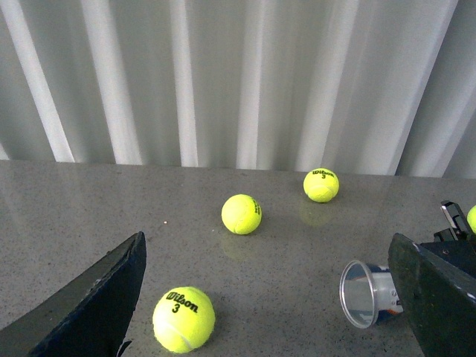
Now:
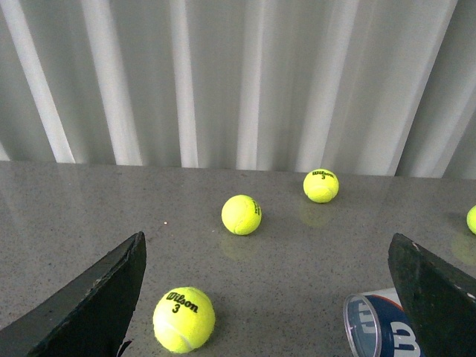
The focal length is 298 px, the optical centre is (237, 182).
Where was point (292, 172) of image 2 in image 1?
[292, 172]
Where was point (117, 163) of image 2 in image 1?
[117, 162]
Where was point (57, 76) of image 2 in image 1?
[57, 75]
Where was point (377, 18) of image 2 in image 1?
[378, 16]
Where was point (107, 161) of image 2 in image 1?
[107, 160]
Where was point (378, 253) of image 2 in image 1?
[379, 253]
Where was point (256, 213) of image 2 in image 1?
[257, 212]
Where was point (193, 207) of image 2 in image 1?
[192, 207]
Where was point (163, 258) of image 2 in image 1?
[163, 257]
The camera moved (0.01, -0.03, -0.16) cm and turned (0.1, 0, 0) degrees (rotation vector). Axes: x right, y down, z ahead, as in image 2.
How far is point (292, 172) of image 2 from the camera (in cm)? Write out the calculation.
In image 1: (292, 172)
Lens distortion: small
With the camera's turn undone = (292, 172) rotated by (-0.1, 0, 0) degrees = (292, 173)
Parallax in y = 173 - 172 = 1 px, too small to triangulate
Depth by eye ≈ 70.7 cm
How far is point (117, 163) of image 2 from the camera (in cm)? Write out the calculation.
In image 1: (117, 162)
Lens distortion: small
With the camera's turn undone = (117, 162) rotated by (-0.1, 0, 0) degrees = (117, 163)
Parallax in x = 117 - 117 = 0 px, too small to triangulate
Depth by eye ≈ 70.6 cm
